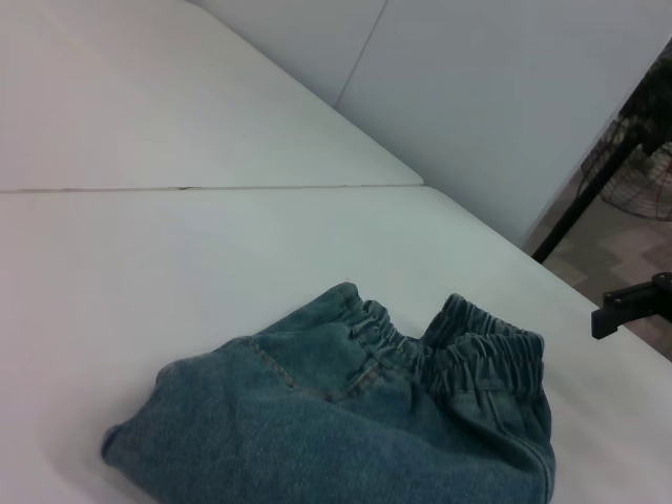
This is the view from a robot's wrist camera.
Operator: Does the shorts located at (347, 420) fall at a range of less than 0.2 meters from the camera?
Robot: No
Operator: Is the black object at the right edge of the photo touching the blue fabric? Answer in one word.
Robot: No
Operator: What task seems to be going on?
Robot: Handling or folding a garment
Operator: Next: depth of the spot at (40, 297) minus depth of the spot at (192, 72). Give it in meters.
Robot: -0.48 meters
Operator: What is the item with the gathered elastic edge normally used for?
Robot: Wearing as clothing
